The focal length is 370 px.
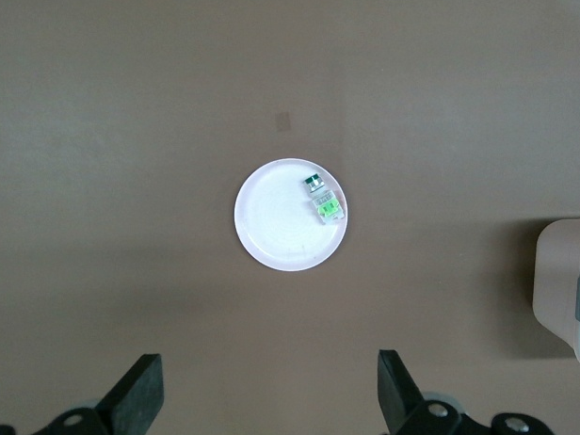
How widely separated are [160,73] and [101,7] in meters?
0.133

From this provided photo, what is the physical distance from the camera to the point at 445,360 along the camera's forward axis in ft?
2.114

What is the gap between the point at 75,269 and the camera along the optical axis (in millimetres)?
613

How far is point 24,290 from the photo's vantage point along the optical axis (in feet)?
2.016

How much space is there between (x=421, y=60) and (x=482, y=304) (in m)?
0.432

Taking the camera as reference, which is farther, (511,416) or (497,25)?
(497,25)

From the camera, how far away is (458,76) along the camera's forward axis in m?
0.595

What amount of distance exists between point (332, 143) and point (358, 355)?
37.1 cm

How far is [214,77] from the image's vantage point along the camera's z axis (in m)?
0.587

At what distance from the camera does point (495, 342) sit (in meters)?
0.644

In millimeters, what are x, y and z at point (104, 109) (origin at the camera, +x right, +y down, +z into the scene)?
(-296, -173, 588)

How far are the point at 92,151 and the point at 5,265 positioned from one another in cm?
24.4

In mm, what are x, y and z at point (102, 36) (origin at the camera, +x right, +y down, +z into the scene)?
(-295, -285, 576)

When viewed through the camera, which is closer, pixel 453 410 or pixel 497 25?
pixel 453 410

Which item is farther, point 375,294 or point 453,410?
point 375,294

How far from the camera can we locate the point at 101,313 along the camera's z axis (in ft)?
2.039

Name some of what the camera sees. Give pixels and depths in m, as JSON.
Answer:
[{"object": "box", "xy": [560, 293], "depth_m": 0.550}]

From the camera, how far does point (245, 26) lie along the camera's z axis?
1.902 ft
